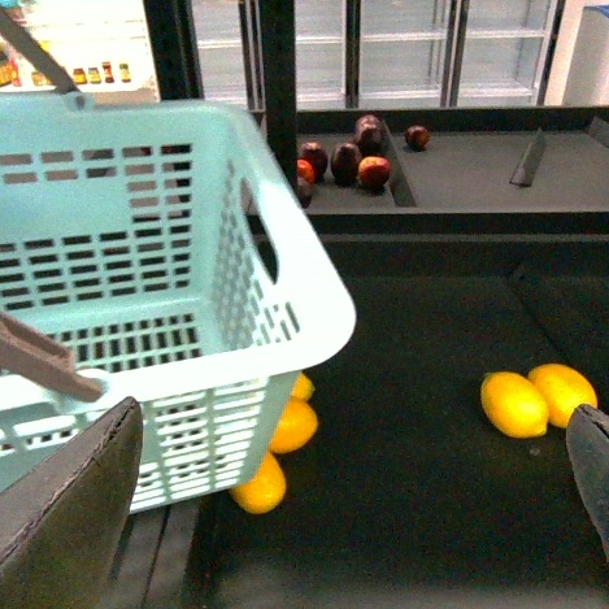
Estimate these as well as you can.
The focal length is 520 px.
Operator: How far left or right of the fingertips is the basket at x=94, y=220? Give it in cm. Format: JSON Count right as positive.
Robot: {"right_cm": -18.9}
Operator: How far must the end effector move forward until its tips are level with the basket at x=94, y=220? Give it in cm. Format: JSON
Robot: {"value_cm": 32.7}
